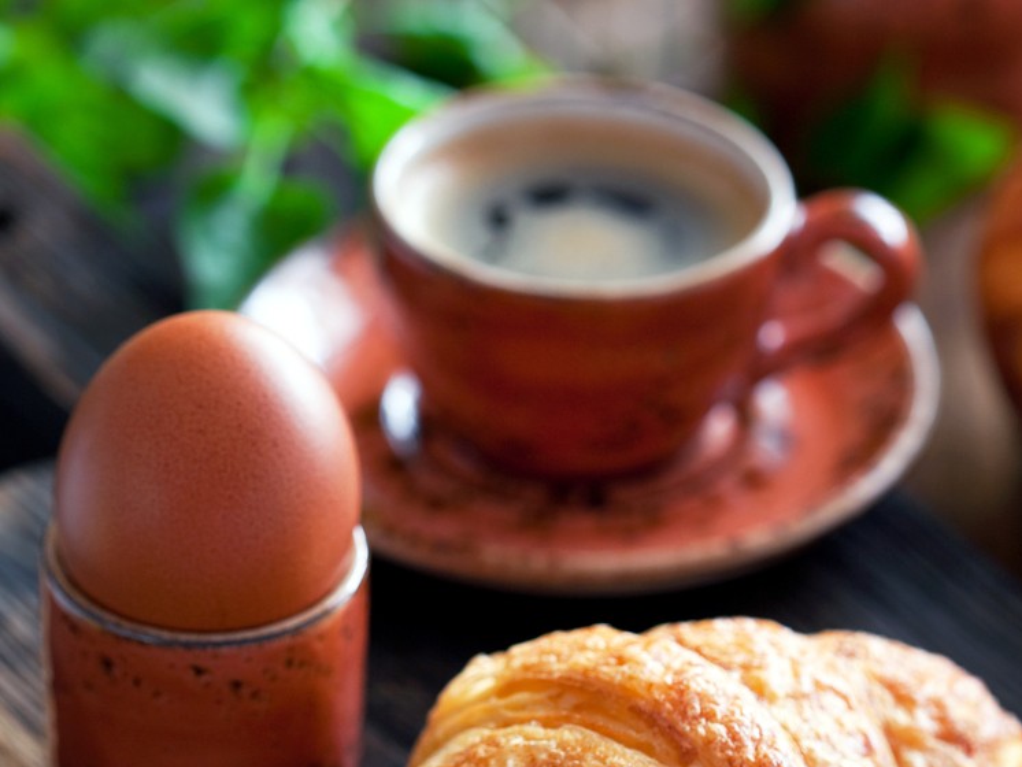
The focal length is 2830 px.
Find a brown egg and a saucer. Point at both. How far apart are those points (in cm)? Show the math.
Brown egg: pixel (207, 480), depth ≈ 39.6 cm
Saucer: pixel (625, 517), depth ≈ 50.7 cm
Difference in the image plane ≈ 5.6 cm
Depth difference = 50.7 - 39.6 = 11.1 cm
Total distance = √(difference in the image plane² + depth difference²) = √(5.6² + 11.1²) = 12.4 cm
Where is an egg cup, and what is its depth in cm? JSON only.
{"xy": [204, 722], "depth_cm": 41.6}
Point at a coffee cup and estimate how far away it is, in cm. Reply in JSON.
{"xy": [610, 270], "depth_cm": 50.5}
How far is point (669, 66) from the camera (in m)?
0.676
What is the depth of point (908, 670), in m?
0.432
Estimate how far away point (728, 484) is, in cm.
51.8
